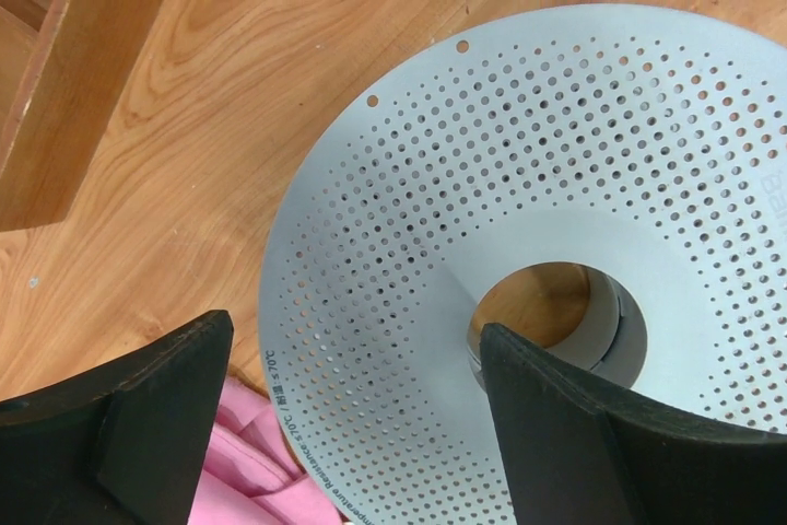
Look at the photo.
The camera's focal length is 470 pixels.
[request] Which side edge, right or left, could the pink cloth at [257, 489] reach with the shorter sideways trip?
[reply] Left
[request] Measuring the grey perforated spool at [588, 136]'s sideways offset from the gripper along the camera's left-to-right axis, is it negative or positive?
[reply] Positive
